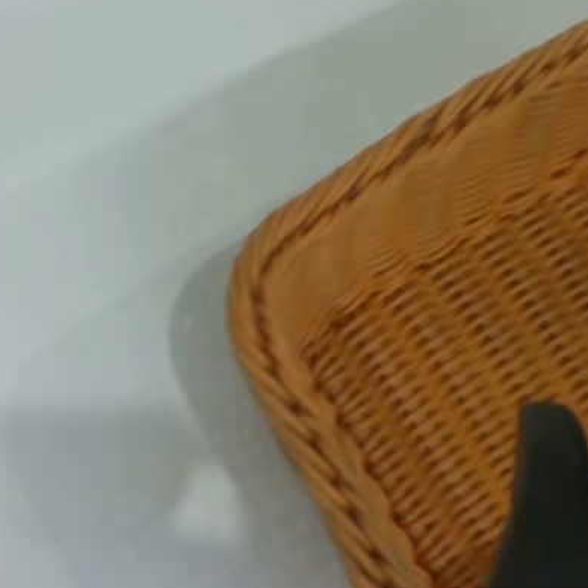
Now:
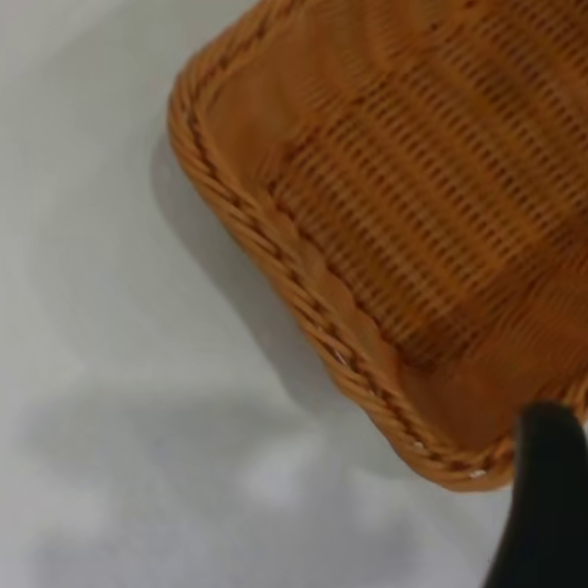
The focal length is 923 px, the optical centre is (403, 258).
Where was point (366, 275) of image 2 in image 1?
[408, 481]
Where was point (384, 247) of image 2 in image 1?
[433, 448]
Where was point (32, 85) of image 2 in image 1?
[42, 199]
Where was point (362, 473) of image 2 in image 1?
out of view
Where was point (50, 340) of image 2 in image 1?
[10, 522]
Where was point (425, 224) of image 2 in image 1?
[480, 423]
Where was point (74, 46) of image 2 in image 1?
[101, 158]
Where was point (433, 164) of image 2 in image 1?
[498, 352]
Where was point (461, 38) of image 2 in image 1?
[543, 210]
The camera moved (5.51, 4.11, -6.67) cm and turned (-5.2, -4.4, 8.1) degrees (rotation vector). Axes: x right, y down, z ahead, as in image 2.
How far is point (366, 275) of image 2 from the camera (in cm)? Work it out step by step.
Match in image 1: (408, 481)
Lens distortion: small
Corrected for the turn = (408, 481) rotated by (5.2, 4.4, -8.1) degrees = (503, 387)
Parallax in x = 503 - 366 = 137 px
Pixels from centre = 503 - 403 = 100 px
Depth = (focal length * move right - pixels from centre * move ahead) / parallax = (923 * 5.51 - 100 * (-6.67)) / 137 = (5085.73 - (-667)) / 137 = 5752.73 / 137 = 42.0 cm
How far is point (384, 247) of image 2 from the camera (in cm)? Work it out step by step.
Match in image 1: (433, 448)
Lens distortion: small
Corrected for the turn = (433, 448) rotated by (5.2, 4.4, -8.1) degrees = (524, 352)
Parallax in x = 524 - 384 = 140 px
Pixels from centre = 524 - 403 = 121 px
Depth = (focal length * move right - pixels from centre * move ahead) / parallax = (923 * 5.51 - 121 * (-6.67)) / 140 = (5085.73 - (-807.07)) / 140 = 5892.8 / 140 = 42.1 cm
